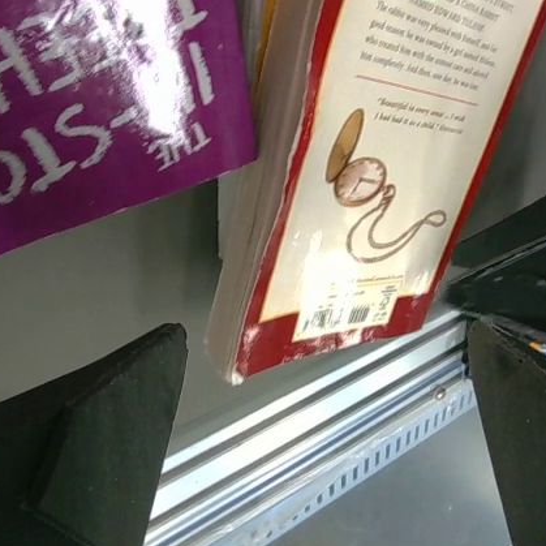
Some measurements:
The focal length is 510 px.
<question>Which side of the red book at pixel (407, 81) would you tap to send it toward the middle of the picture, left or right?</question>
<answer>Right</answer>
<question>Which direction, right or left, would you tug the purple Treehouse book at pixel (73, 90) to get it farther from the middle of the image?</question>
<answer>Left</answer>
<question>Suppose a robot must pull the purple Treehouse book at pixel (73, 90), not push it, so it ends up further off-centre in the image. Which side of the purple Treehouse book at pixel (73, 90) should the gripper hold, left or right?</question>
<answer>Left</answer>
<question>If a fog effect that thickens with distance were added to this image, which of the purple Treehouse book at pixel (73, 90) or the red book at pixel (407, 81) would look more washed out?</question>
<answer>The red book</answer>
<question>Suppose a depth sensor's output is colored so far things are bright and near things are dark. Which of the red book at pixel (407, 81) or the purple Treehouse book at pixel (73, 90) shows up brighter?</question>
<answer>The red book</answer>
<question>Suppose the lens faces south horizontally: is the red book at pixel (407, 81) more to the west or east of the image centre?</question>
<answer>West</answer>
